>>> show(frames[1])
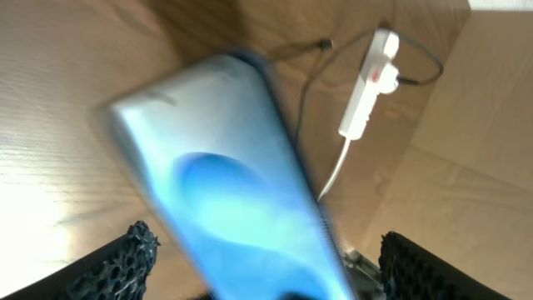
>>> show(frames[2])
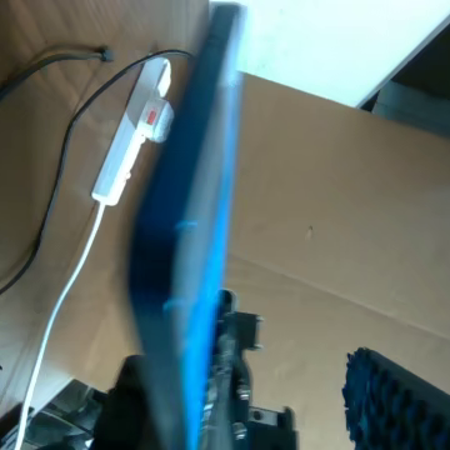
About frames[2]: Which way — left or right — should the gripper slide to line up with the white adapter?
left
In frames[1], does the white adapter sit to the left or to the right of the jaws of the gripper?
right
